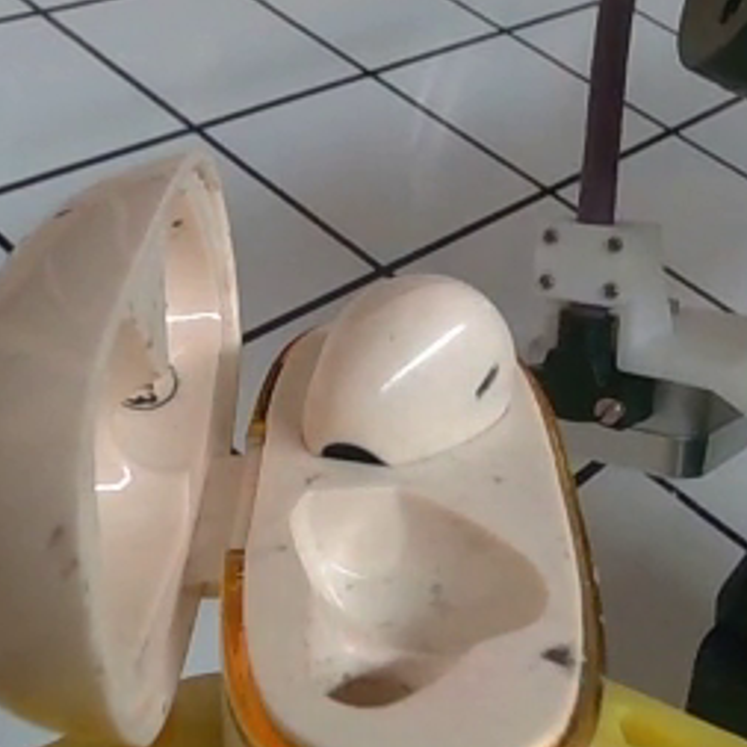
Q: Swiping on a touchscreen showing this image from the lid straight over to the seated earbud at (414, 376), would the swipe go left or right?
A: right
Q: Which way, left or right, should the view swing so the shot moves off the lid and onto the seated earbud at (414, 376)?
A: right
